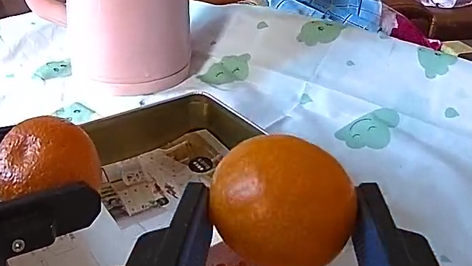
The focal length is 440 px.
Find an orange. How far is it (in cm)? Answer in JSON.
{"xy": [283, 203], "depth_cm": 10.0}
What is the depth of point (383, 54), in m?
0.457
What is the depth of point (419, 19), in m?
2.237
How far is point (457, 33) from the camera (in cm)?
238.4
